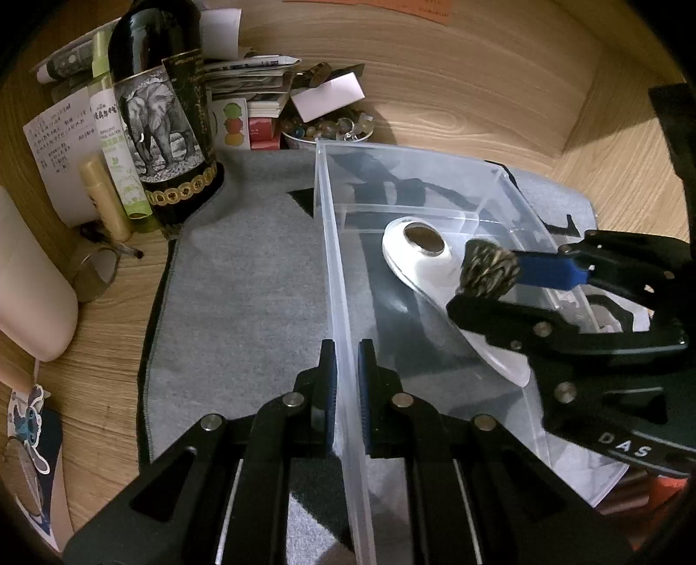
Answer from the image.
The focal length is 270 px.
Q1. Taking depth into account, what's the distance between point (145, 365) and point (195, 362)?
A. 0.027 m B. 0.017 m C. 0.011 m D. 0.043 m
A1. D

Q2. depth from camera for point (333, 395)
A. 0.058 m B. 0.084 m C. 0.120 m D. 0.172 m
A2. B

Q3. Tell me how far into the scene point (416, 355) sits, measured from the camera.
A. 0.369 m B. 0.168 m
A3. B

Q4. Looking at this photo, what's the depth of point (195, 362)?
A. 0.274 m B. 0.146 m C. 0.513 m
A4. B

